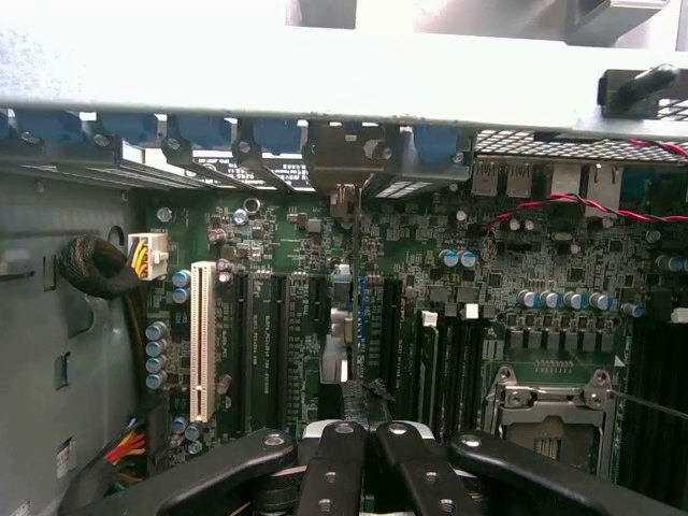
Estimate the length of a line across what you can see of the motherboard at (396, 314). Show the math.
Real size ~ 27.5 cm
Opposite edges: (148, 305), (635, 323)
Apparent size = sqrt((635 - 148)**2 + (323 - 305)**2) = 487 px
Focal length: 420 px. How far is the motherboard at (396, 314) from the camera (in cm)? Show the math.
Distance from the camera = focal length * real size / apparent size = 420 * 27.5 / 487 = 23.7 cm
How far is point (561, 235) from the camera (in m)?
0.231
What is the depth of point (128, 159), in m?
0.128
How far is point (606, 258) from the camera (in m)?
0.235
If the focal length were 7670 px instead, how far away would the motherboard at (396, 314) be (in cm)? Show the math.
Distance from the camera = focal length * real size / apparent size = 7670 * 27.5 / 487 = 433.1 cm
